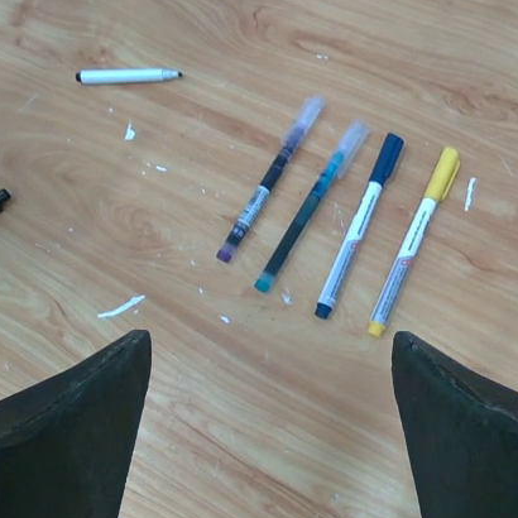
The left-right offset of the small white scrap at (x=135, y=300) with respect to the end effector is 8.7 cm left.
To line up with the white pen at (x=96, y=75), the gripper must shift left.
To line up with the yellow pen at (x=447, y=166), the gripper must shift right.
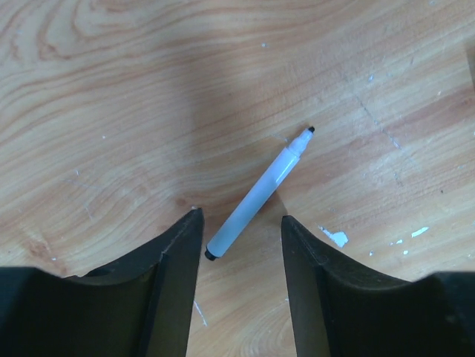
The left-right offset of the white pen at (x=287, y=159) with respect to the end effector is 2.1 cm right.
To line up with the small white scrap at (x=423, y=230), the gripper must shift right.
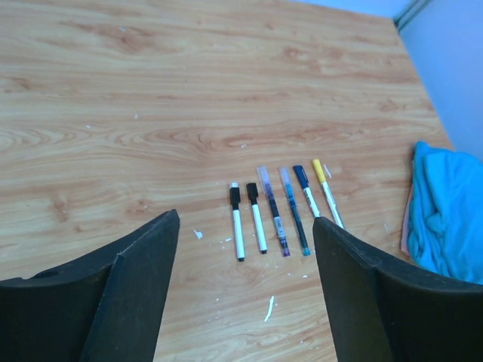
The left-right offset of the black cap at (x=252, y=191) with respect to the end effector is 0.6 cm right.
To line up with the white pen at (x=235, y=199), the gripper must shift left.
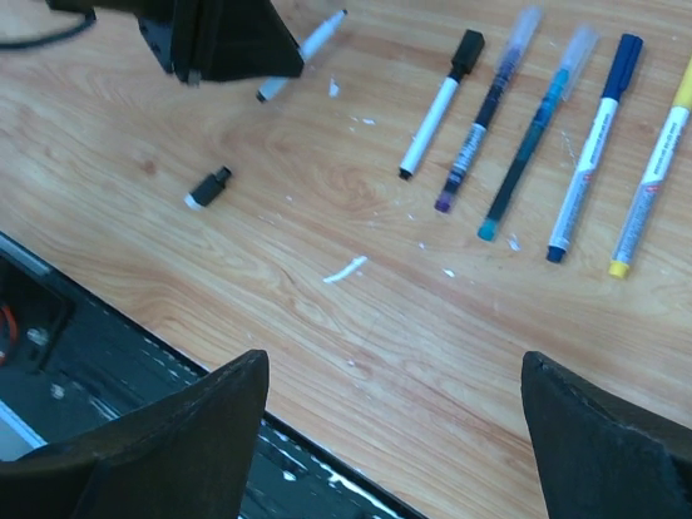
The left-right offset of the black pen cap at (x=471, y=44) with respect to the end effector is 5.4 cm right.
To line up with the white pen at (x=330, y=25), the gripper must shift left.
